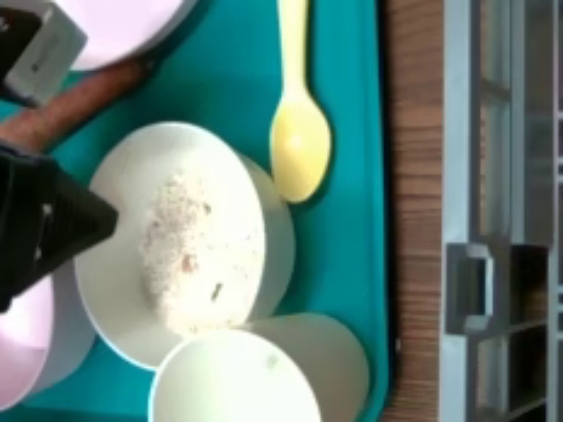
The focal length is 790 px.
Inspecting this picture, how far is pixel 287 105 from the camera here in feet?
1.287

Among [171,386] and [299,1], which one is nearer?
[171,386]

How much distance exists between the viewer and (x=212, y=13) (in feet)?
1.433

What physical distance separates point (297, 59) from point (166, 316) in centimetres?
15.2

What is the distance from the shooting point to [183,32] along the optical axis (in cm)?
44.8

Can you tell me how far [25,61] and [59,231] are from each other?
8.3 cm

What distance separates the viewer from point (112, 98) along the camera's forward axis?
46.5 cm

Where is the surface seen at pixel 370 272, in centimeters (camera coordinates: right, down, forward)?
(4.2, 2.9, 37.1)

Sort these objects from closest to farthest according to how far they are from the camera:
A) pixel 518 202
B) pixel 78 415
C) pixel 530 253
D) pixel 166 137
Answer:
pixel 518 202 → pixel 530 253 → pixel 166 137 → pixel 78 415

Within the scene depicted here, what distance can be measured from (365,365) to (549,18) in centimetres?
17.3

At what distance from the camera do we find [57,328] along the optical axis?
1.422 ft

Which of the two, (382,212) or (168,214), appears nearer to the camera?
(382,212)

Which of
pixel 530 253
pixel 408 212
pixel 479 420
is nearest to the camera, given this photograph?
pixel 479 420

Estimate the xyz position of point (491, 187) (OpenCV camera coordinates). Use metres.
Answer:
(0.072, -0.008, 0.263)

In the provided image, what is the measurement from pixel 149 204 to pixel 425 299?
0.161 meters

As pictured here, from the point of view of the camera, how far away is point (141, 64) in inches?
17.96

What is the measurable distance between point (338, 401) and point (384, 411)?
48mm

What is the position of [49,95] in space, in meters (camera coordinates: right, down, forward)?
(-0.100, -0.050, 0.354)

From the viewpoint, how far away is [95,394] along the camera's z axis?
0.474 meters

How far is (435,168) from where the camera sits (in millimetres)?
361

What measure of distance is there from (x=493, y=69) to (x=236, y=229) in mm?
175

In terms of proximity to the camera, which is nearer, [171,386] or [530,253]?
[530,253]

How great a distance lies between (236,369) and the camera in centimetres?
33.8
